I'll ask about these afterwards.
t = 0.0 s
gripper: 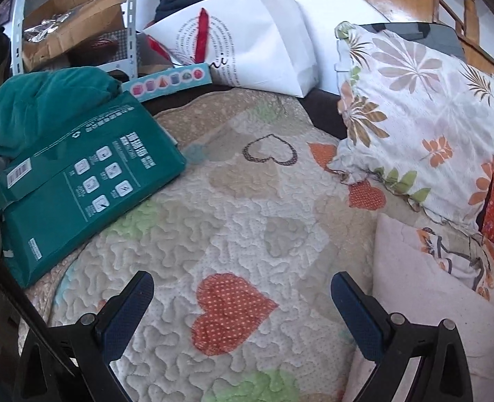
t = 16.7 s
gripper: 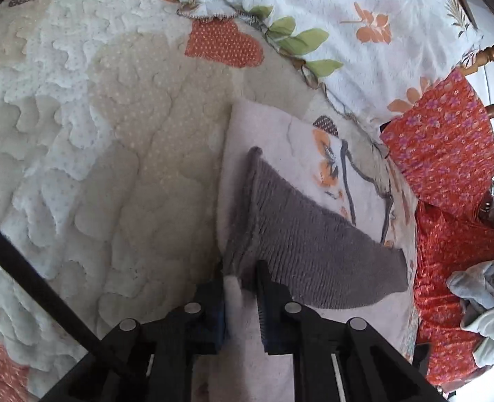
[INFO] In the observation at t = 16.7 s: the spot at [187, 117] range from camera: 126 millimetres
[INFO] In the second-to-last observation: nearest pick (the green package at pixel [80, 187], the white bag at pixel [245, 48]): the green package
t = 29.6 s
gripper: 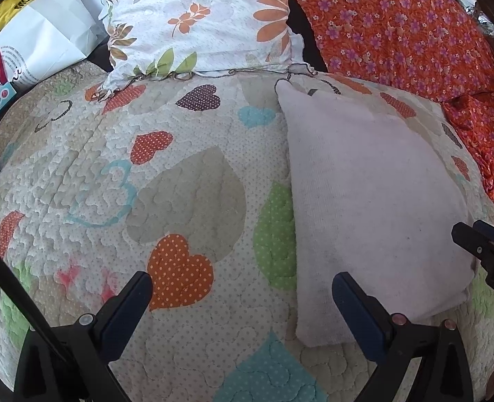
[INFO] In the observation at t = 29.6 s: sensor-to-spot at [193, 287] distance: 144 millimetres
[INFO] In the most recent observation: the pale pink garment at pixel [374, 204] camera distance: 142 millimetres
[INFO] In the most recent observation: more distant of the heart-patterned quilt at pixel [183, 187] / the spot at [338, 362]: the heart-patterned quilt at pixel [183, 187]
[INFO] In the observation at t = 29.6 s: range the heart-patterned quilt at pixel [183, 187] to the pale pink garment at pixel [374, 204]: 170 millimetres
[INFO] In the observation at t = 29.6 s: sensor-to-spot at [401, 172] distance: 166 millimetres
